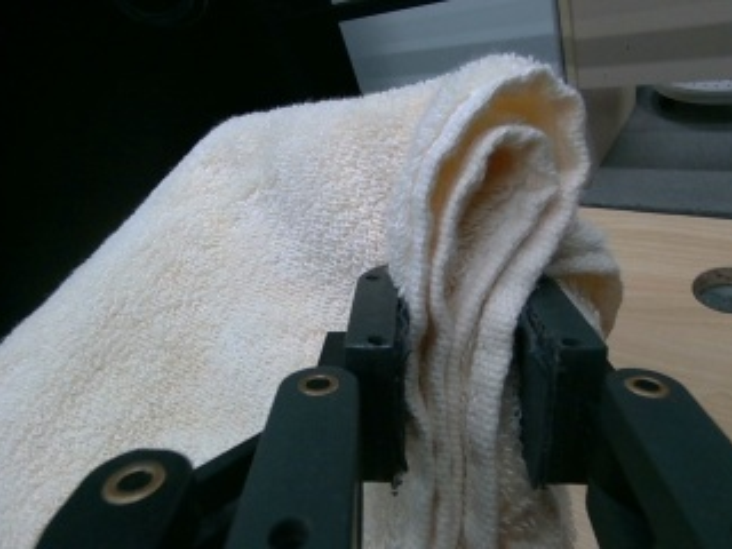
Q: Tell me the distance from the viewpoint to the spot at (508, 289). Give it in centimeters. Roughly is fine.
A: 8 centimeters
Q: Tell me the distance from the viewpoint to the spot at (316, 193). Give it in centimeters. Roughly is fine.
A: 12 centimeters
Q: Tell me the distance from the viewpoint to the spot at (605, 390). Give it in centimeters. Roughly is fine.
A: 7 centimeters
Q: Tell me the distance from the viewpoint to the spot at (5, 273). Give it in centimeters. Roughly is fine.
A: 107 centimeters
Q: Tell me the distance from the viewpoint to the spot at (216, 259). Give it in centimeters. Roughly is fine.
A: 14 centimeters
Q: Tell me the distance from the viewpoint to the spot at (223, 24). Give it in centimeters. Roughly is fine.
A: 137 centimeters
